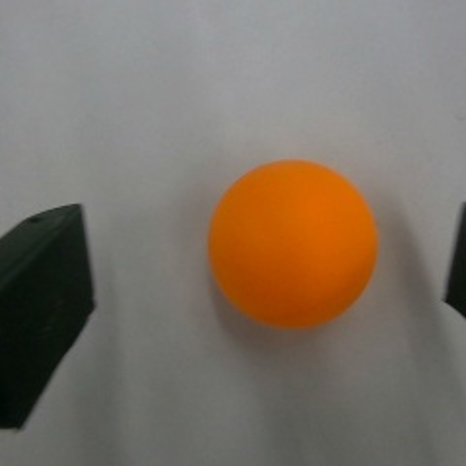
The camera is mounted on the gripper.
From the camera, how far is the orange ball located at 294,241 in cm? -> 8.7
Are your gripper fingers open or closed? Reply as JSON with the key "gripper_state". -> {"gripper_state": "open"}
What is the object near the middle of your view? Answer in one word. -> Ball
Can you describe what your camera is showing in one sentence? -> A plain orange ball rests on a pale grey surface, with dark gripper fingers visible at the left and right edges.
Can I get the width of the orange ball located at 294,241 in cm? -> 3.8
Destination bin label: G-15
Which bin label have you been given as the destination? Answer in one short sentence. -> The destination bin label is G-15.
